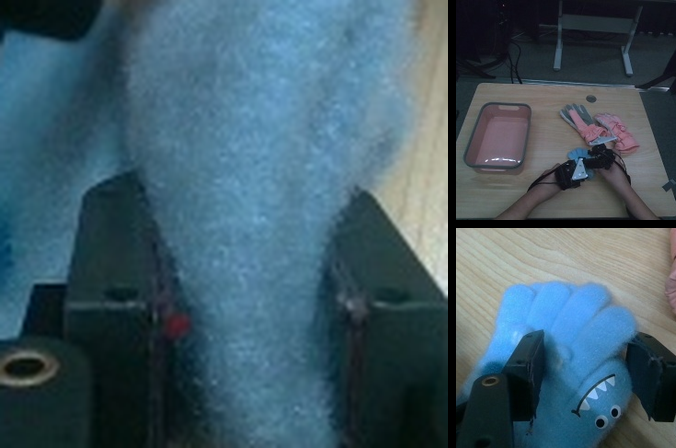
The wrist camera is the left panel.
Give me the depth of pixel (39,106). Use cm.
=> 10.6 centimetres
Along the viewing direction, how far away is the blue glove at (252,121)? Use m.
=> 0.088 metres
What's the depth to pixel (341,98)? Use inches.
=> 3.7 inches
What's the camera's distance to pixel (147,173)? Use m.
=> 0.095 metres
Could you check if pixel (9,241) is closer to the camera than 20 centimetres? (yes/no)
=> yes
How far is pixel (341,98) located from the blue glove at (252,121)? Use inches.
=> 0.5 inches
